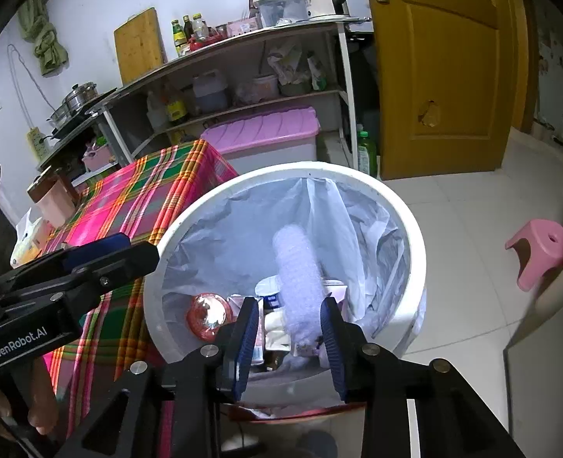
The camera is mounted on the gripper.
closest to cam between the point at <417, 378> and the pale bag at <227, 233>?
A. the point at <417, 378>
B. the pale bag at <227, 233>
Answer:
A
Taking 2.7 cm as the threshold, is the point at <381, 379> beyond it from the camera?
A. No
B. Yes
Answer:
B
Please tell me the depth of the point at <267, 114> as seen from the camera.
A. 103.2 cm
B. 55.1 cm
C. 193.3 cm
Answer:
A
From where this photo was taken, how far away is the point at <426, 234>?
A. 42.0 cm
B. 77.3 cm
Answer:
B
